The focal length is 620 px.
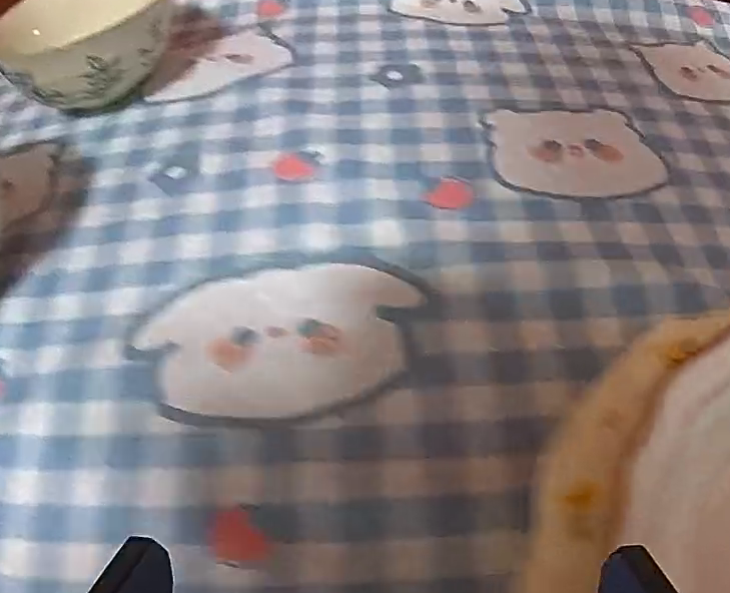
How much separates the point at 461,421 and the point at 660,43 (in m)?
0.351

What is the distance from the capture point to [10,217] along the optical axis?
0.301m

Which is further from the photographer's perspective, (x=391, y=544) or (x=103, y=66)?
(x=103, y=66)

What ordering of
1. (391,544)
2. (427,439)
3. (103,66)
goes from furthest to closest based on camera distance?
(103,66)
(427,439)
(391,544)

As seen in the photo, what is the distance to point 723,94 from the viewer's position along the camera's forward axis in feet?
1.175

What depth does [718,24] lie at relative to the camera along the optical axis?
1.348 ft

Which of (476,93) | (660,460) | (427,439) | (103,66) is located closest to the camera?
(660,460)

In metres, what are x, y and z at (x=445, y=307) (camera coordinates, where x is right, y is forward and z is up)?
(0.033, 0.251, -0.004)

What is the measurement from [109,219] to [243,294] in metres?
0.093

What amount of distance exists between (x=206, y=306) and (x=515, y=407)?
13.3 cm

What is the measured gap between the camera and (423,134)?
32.2 cm

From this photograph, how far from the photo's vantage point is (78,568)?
18.7cm

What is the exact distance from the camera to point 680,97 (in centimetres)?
35.1

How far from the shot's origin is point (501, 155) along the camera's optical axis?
0.310 m

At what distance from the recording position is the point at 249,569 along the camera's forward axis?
18.8 cm

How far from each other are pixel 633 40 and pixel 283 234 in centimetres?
30.8

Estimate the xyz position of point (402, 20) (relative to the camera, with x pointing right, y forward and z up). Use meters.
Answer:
(0.025, 0.404, 0.196)

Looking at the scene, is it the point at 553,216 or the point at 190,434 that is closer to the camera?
the point at 190,434

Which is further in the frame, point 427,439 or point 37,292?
point 37,292

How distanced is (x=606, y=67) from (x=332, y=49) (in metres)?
0.180

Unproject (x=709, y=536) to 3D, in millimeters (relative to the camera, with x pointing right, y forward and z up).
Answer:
(109, 161, -72)

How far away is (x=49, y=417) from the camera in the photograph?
225 mm

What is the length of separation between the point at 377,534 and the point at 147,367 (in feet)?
0.374
